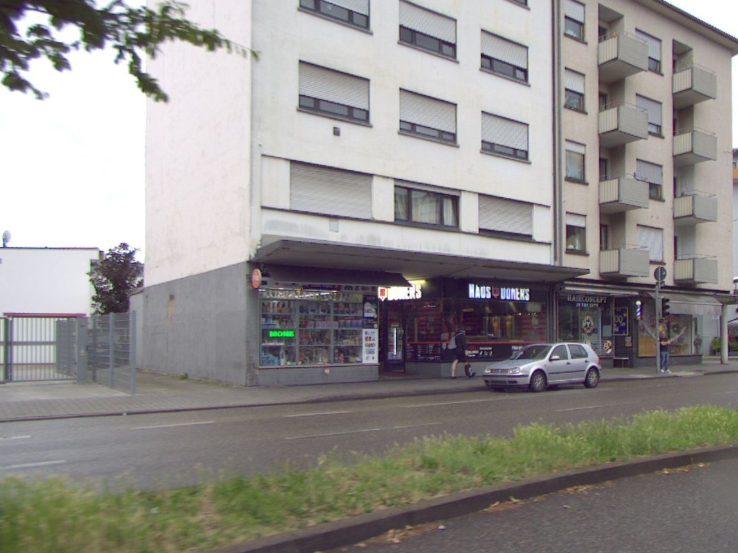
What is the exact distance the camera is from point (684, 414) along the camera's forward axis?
27.9ft

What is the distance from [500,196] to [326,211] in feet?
25.7

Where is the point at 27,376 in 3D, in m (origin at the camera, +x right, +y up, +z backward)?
(-10.48, -2.94, -19.34)

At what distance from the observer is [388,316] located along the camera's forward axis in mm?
27056

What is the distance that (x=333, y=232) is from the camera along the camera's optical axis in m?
19.5

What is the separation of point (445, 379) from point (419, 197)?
6.34 m

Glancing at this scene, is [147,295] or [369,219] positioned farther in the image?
[147,295]

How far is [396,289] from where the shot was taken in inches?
919

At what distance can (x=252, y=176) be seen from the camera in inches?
714

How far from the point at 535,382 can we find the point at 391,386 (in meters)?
4.22

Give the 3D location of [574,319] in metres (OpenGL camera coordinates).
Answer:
(10.09, -2.03, -30.99)

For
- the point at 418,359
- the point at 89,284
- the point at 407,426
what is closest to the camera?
the point at 407,426

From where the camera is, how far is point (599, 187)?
26954mm

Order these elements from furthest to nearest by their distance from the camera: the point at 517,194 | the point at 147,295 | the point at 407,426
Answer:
the point at 147,295
the point at 517,194
the point at 407,426

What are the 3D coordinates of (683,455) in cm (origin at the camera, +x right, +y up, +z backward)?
(346, -190, -685)

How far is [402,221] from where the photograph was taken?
21.1 metres

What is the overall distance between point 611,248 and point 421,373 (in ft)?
34.9

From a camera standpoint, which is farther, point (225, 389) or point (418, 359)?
point (418, 359)

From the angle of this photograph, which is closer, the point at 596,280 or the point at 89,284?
the point at 596,280

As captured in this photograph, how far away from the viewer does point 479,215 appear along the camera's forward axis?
23.3 metres

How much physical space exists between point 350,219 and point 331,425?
10.7 metres

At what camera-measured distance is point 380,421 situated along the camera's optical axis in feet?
33.5

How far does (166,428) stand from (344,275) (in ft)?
32.0
